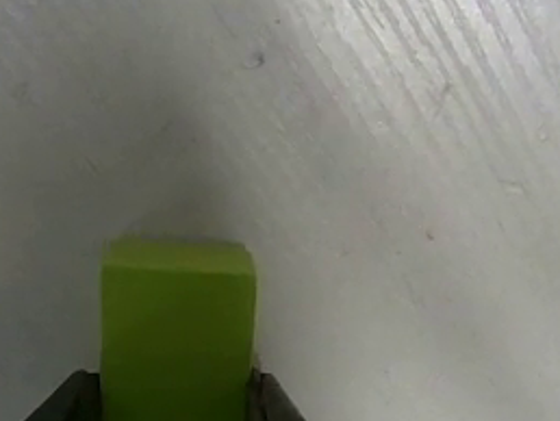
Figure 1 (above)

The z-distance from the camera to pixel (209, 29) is thirteen centimetres.
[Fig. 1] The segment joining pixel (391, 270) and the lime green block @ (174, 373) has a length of four centimetres.
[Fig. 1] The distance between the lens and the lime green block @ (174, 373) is thirteen centimetres.
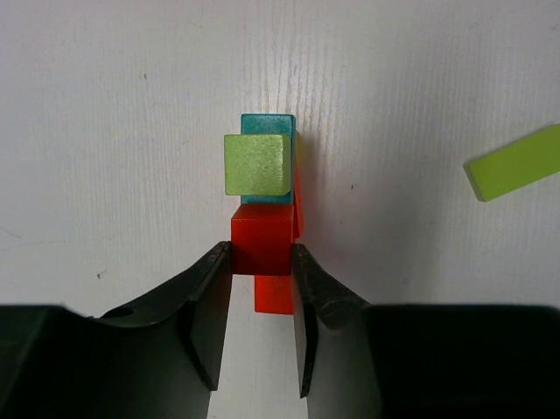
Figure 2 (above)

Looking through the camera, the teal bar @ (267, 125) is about sixteen centimetres away.
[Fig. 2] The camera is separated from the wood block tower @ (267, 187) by fourteen centimetres.
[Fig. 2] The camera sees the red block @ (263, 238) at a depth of fourteen centimetres.
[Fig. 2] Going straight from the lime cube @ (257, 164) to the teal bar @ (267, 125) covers three centimetres.
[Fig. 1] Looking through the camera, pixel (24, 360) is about fifteen centimetres away.
